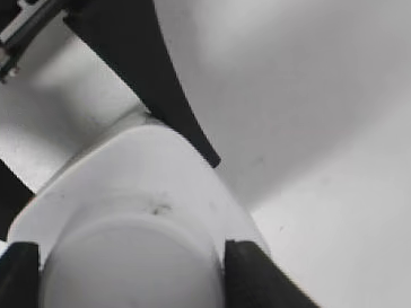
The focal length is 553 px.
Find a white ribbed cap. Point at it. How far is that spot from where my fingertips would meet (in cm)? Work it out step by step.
Where the fingertips would meet: at (134, 284), depth ~ 12.1 cm
White ribbed cap: at (129, 305), depth ~ 10.7 cm
Ahead = object depth - fingertip depth = 10.7 - 12.1 = -1.4 cm
Right of the fingertips ~ -0.1 cm
Down from the fingertips ~ 0.1 cm
Distance = sqrt(ahead**2 + right**2 + down**2) = sqrt((-1.4)**2 + (-0.1)**2 + 0.1**2) = 1.4 cm
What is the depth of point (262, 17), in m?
0.22
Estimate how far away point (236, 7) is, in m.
0.22
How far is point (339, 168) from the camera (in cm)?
22.2
